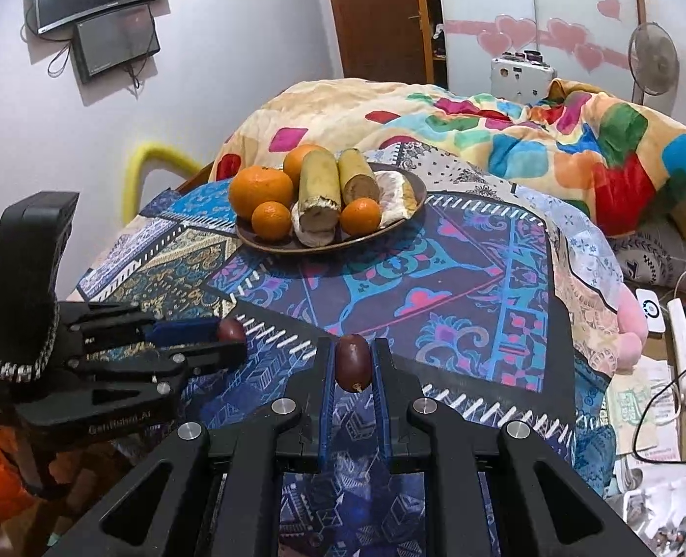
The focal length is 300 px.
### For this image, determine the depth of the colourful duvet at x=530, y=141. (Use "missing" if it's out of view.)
Close to 19.2 in.

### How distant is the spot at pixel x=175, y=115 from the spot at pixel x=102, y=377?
About 61.0 in apart.

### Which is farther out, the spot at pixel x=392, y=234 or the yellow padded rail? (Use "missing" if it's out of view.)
The yellow padded rail is further.

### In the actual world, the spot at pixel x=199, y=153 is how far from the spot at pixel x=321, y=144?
Roughly 45.0 in in a straight line.

